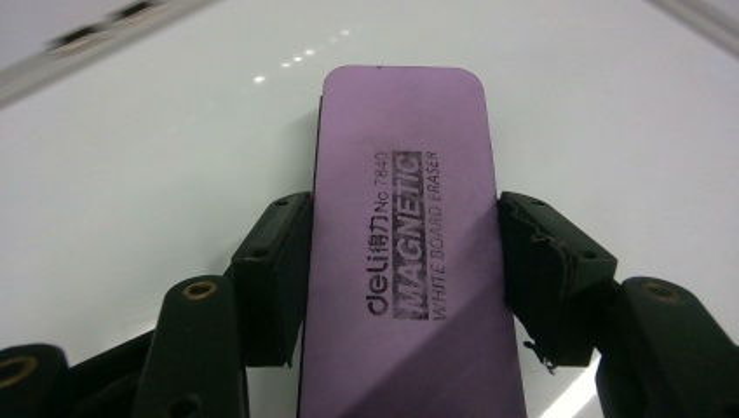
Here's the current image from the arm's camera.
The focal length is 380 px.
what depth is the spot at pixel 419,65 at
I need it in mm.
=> I'd say 159 mm.
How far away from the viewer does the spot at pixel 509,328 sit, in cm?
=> I'd say 8.2 cm.
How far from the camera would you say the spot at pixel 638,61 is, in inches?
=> The depth is 6.4 in.
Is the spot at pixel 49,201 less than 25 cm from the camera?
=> Yes
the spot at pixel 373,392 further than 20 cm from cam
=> No
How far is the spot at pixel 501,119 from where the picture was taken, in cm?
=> I'd say 14.9 cm.
